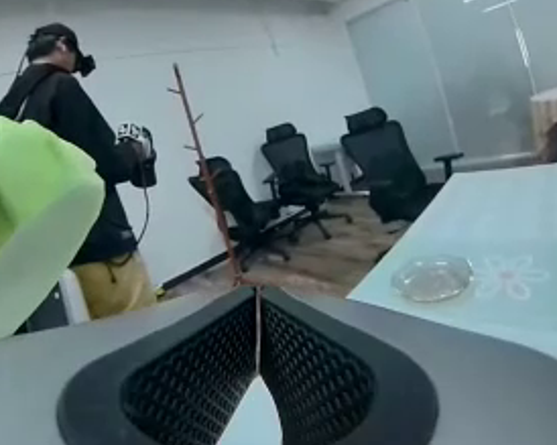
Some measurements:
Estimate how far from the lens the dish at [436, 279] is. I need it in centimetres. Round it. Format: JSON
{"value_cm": 60}
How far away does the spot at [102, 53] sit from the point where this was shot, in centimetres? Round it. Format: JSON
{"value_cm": 211}
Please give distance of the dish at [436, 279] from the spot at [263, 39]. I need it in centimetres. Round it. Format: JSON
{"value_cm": 336}
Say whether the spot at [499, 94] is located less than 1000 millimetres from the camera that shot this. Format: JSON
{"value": false}
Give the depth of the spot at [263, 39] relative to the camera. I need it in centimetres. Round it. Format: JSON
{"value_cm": 309}
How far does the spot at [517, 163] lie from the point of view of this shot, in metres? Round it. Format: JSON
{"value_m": 2.98}
